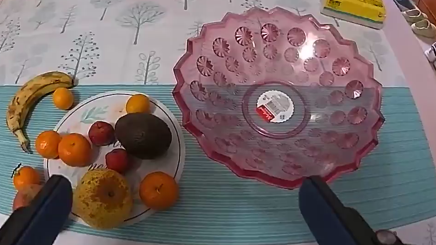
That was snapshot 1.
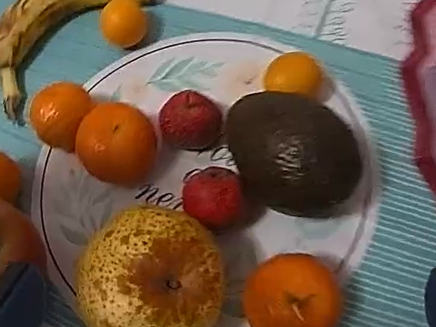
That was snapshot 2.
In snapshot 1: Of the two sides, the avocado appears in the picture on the left.
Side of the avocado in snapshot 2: right.
